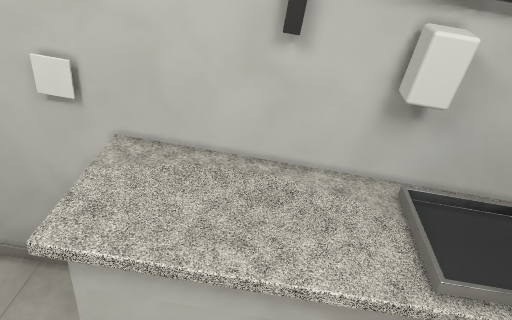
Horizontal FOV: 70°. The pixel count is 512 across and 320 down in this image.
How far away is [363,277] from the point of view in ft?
3.710

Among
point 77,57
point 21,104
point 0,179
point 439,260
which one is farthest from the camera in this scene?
point 0,179

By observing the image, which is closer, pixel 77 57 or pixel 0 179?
pixel 77 57

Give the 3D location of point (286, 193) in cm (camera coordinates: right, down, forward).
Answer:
(11.9, 13.1, 141.8)

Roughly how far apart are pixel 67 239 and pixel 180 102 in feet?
2.173

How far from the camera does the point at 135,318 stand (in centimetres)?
132.8

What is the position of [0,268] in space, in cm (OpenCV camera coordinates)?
(-141.3, 60.0, 201.4)

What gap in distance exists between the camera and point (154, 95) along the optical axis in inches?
57.76

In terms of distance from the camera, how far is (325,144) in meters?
1.526

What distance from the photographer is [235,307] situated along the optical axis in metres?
1.240

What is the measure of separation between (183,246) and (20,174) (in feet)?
3.703

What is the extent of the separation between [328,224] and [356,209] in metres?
0.163

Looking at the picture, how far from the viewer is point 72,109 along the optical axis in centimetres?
153.5

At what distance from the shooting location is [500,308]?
1.110 metres

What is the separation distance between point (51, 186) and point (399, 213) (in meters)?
1.607

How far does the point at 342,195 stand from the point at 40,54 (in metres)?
1.306

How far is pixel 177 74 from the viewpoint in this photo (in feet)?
4.624

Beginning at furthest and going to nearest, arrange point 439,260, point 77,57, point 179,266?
1. point 77,57
2. point 439,260
3. point 179,266

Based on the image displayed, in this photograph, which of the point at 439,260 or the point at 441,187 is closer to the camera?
the point at 439,260

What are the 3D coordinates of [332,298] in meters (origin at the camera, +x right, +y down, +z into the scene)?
(0.226, 0.410, 1.077)

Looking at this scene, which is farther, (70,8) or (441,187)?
(441,187)

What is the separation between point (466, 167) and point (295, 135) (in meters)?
0.733

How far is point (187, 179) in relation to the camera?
1.399 meters
